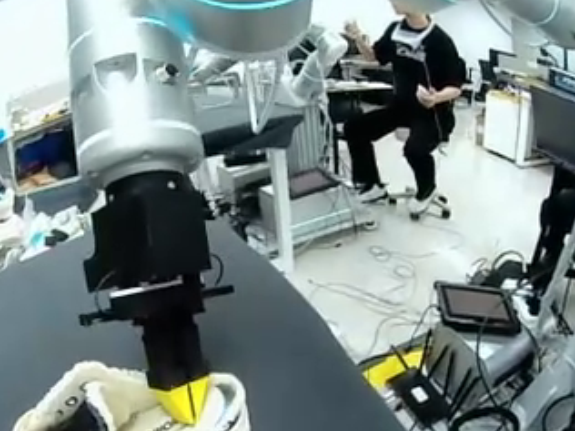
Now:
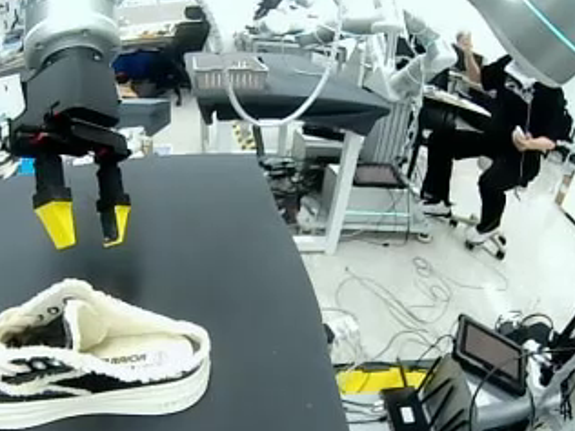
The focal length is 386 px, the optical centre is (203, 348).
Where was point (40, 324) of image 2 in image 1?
[63, 420]
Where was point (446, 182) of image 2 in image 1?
[373, 166]
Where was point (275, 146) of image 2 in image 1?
[205, 187]
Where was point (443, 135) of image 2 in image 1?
[354, 123]
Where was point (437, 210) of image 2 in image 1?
[373, 194]
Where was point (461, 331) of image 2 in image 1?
[441, 297]
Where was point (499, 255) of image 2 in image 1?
[445, 214]
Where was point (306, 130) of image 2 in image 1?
[228, 162]
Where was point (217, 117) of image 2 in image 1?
hidden
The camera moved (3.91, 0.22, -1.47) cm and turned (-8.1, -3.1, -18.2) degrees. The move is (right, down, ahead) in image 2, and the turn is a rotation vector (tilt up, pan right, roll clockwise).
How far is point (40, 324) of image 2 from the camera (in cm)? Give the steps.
Match in image 1: (63, 420)
Lens distortion: too large to triangulate
Depth ≈ 31.4 cm
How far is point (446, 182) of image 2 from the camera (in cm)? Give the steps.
Match in image 1: (373, 166)
Lens distortion: too large to triangulate
Depth ≈ 177.1 cm
